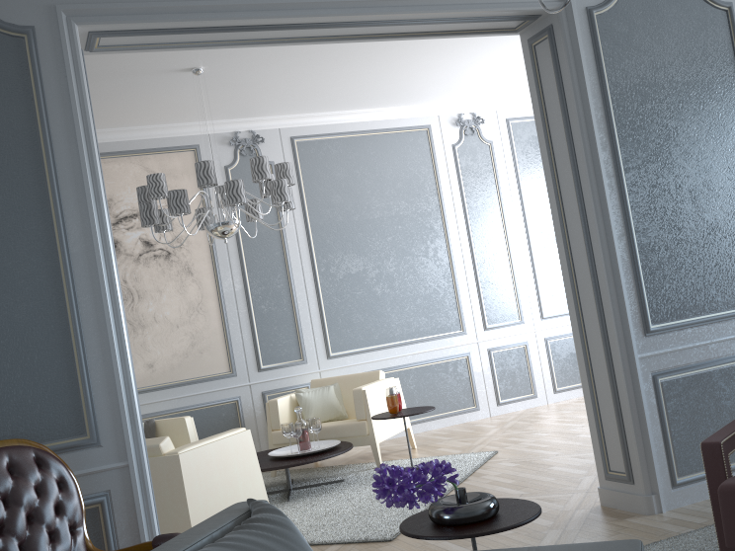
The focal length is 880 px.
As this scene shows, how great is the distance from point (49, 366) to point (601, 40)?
2649 millimetres

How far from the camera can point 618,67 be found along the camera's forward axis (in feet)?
12.8

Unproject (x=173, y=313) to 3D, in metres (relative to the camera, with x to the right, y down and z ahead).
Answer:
(-1.49, 0.29, 6.65)

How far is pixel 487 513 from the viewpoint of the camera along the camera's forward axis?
2.46 metres

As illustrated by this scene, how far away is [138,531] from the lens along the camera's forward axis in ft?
9.54

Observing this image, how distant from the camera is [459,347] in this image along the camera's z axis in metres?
7.55

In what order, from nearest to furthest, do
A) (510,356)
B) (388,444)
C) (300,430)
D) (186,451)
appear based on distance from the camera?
(186,451) < (300,430) < (388,444) < (510,356)

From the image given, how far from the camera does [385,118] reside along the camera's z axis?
7510mm

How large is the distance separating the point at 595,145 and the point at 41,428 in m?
2.49

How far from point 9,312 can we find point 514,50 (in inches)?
180

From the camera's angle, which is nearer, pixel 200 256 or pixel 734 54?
pixel 734 54

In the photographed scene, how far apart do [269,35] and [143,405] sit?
3.79m

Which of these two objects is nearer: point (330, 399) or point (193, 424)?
point (193, 424)

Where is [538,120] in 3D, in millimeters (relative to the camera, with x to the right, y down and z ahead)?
(781, -705, 4057)

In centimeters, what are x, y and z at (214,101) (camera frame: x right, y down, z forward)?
(-110, -126, 632)

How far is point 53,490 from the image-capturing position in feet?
8.65

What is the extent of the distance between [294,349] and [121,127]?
217cm

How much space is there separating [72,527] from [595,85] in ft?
8.99

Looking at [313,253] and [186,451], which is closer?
[186,451]

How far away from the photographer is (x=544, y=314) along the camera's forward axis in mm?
7905

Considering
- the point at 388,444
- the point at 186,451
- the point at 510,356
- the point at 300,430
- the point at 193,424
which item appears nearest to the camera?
the point at 186,451

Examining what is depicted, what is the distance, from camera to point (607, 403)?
12.7 feet

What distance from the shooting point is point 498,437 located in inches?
252
